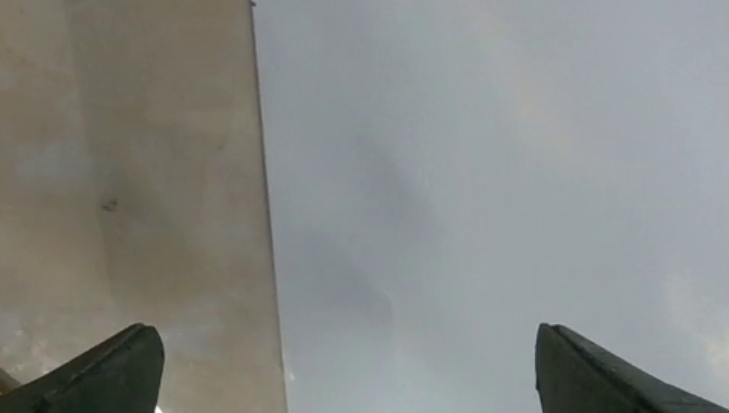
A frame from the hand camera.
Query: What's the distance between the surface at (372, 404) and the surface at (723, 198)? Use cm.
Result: Around 13.9 cm.
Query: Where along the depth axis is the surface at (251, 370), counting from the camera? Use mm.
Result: Around 195 mm.
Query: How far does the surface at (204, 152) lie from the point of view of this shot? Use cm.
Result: Around 18.1 cm.
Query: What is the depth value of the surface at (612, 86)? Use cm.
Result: Around 21.0 cm.
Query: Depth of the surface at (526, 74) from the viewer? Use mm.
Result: Around 202 mm.
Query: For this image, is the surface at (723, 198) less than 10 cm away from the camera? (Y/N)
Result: N.
